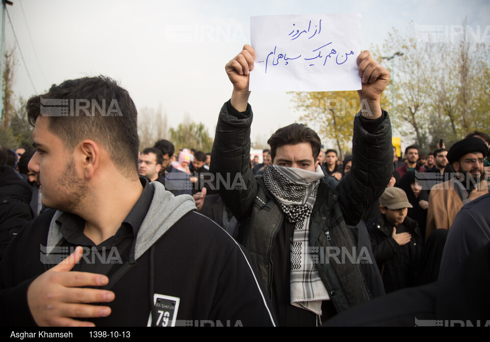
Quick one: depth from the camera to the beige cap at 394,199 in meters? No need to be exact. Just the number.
2.0
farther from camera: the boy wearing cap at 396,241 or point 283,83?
boy wearing cap at 396,241
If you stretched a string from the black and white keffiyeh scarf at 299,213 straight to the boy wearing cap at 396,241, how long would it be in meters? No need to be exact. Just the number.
0.8
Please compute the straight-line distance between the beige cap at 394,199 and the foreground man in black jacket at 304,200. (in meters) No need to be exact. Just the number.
0.9
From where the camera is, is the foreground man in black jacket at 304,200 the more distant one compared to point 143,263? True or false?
True
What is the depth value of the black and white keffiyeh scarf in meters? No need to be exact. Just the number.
1.3
